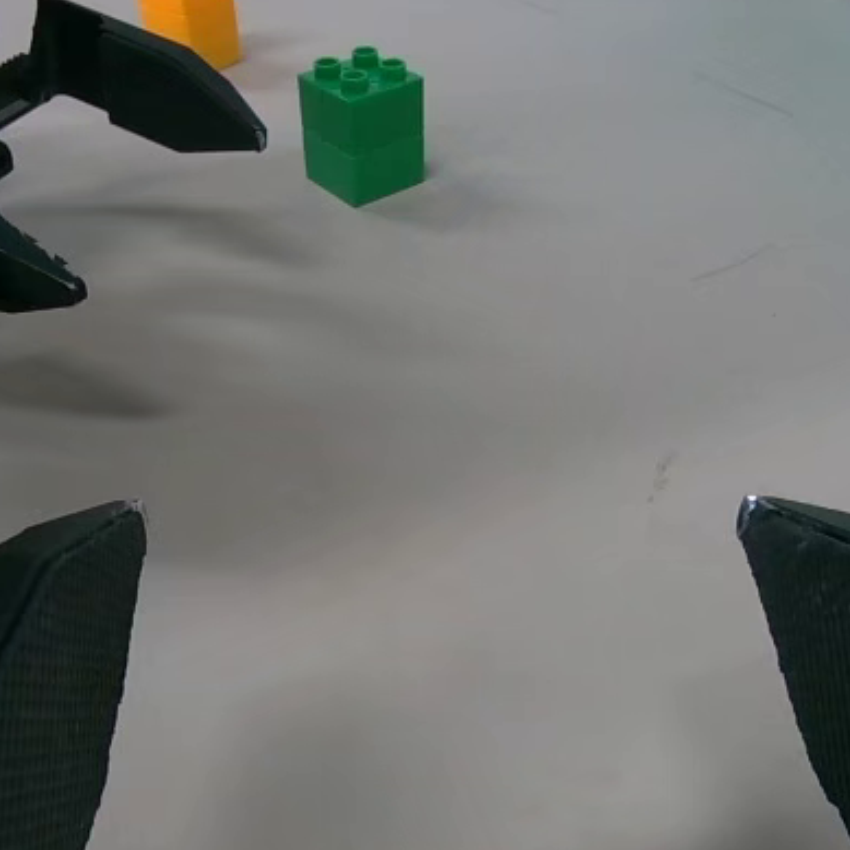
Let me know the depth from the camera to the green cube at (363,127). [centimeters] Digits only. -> 27.4
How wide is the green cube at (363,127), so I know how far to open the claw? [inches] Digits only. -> 1.6
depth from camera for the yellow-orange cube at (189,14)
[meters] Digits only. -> 0.354
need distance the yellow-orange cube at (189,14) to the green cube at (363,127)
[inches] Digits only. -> 5.2
